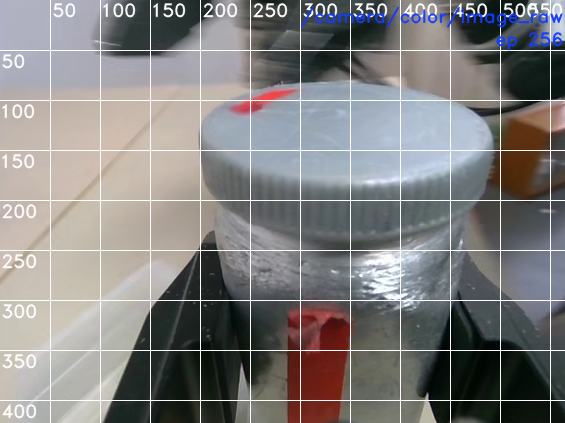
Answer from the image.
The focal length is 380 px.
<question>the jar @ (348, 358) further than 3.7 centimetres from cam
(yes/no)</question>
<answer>yes</answer>
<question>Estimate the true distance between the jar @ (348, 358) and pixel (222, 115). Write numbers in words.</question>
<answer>five centimetres</answer>
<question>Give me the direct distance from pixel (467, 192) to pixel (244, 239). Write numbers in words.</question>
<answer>three centimetres</answer>
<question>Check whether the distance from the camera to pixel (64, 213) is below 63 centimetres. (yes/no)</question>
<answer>yes</answer>
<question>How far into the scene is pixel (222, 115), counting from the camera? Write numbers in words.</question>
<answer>seven centimetres</answer>
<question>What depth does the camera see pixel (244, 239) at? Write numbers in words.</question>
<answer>six centimetres</answer>
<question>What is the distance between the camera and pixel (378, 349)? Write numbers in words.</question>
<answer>six centimetres</answer>
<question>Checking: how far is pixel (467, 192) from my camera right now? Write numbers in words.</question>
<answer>five centimetres</answer>
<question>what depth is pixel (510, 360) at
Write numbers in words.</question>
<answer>six centimetres</answer>
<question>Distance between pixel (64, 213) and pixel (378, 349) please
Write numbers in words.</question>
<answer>forty centimetres</answer>
